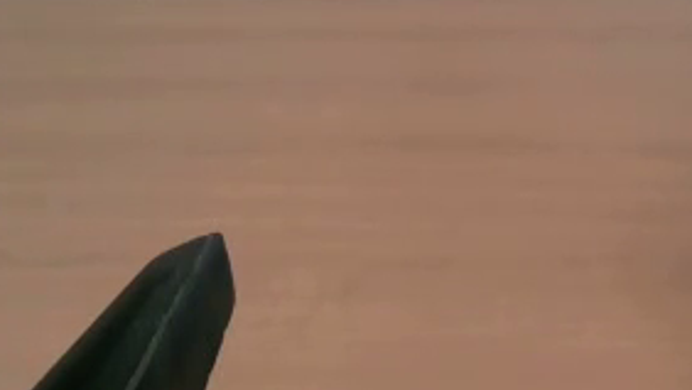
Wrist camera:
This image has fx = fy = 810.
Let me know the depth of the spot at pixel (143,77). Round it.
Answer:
Roughly 75 centimeters from the viewpoint.
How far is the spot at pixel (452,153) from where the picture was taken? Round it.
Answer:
It's 59 centimeters away.
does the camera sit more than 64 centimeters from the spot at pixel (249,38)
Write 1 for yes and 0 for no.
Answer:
1
